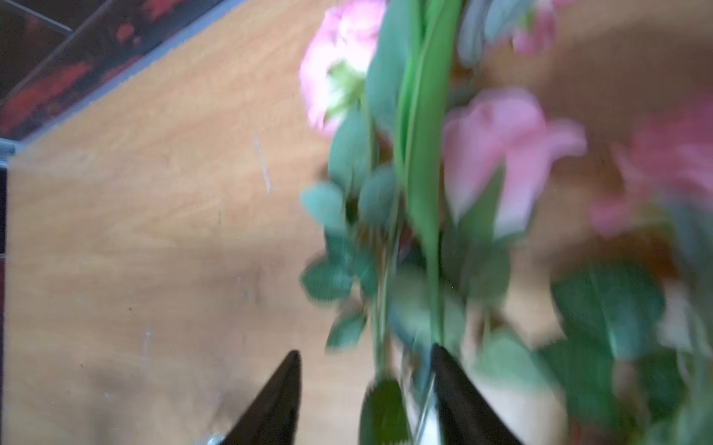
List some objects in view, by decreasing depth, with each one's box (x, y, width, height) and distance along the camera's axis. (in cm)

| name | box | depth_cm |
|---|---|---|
| pink rose | [512, 0, 62, 55] | 13.2 |
| pink rose | [299, 0, 87, 135] | 11.4 |
| pink rose | [443, 89, 143, 148] | 9.7 |

